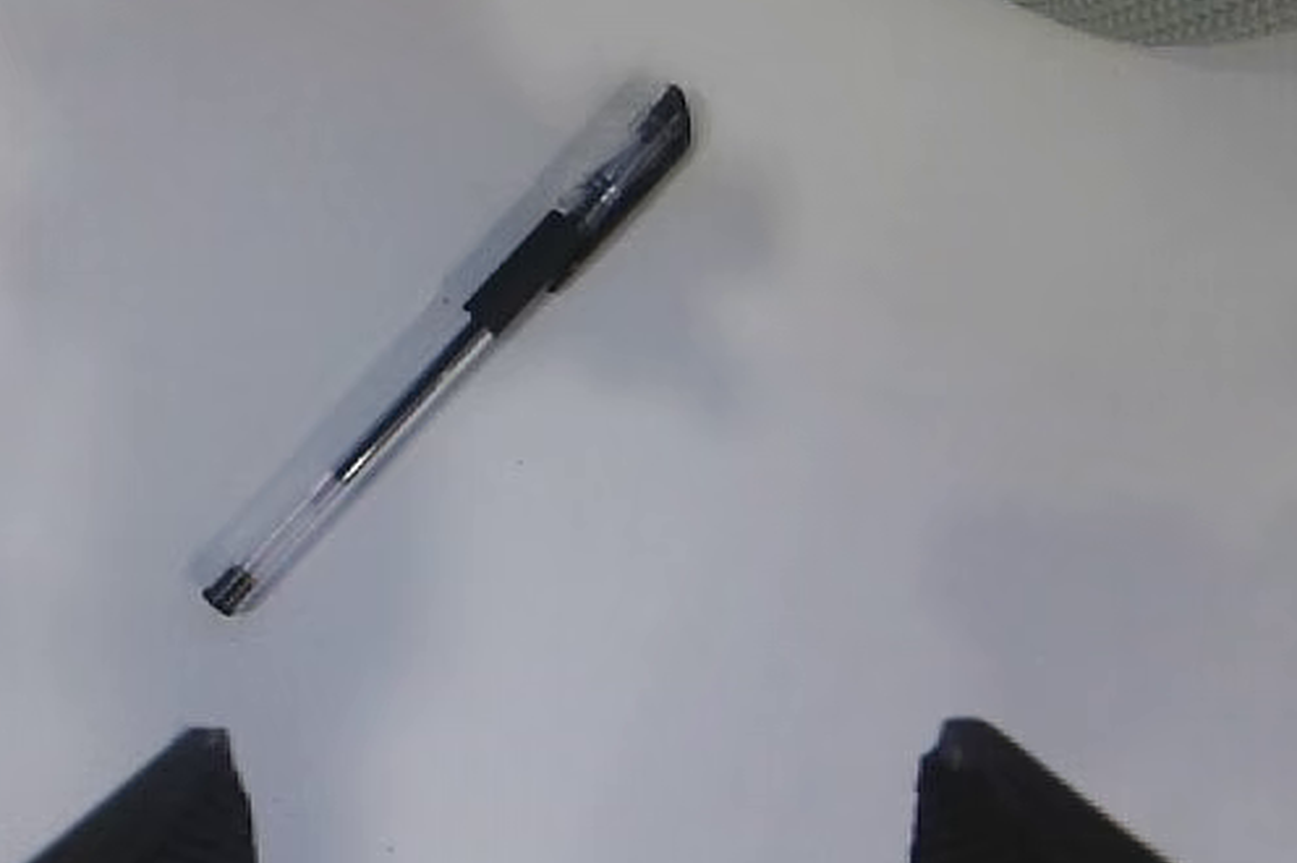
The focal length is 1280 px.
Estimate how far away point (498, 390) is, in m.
0.28
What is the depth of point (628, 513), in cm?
28.9
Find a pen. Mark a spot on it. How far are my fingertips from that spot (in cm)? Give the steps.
Where the fingertips would meet: pixel (578, 762), depth: about 12.1 cm
Pen: pixel (623, 155), depth: about 28.2 cm
Forward = object depth - fingertip depth = 28.2 - 12.1 = 16.1 cm
Right of the fingertips: about 0.8 cm
Down from the fingertips: about -10.0 cm
Distance = sqrt(forward^2 + right^2 + down^2) = sqrt(16.1^2 + 0.8^2 + (-10.0)^2) = 19.0 cm
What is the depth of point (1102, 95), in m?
0.30
